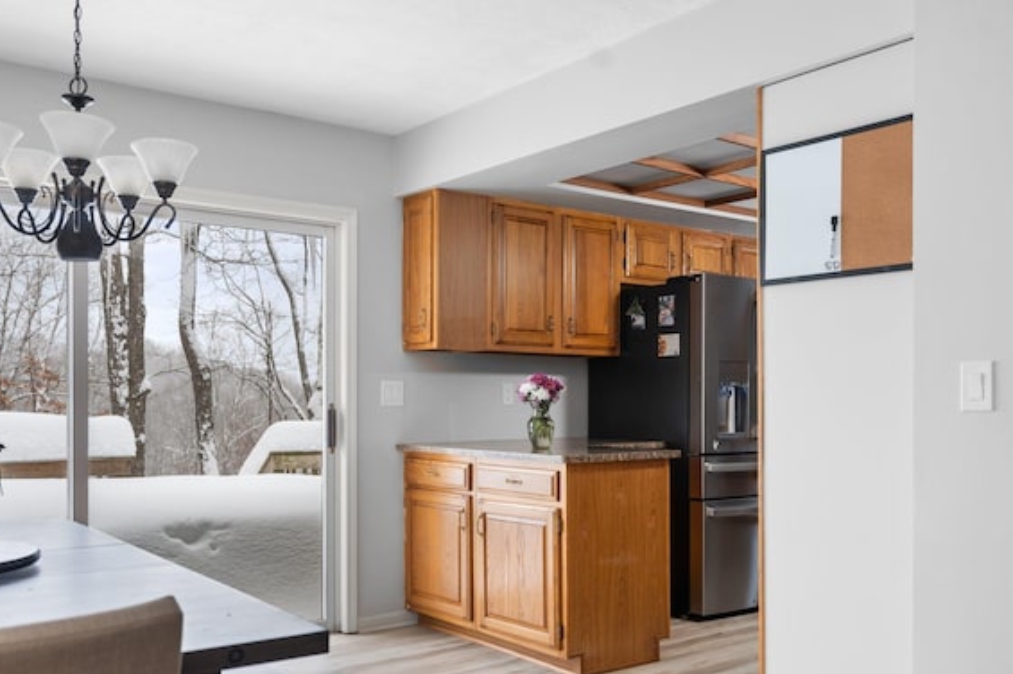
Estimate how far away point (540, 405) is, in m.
4.262
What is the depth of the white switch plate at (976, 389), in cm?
223.8
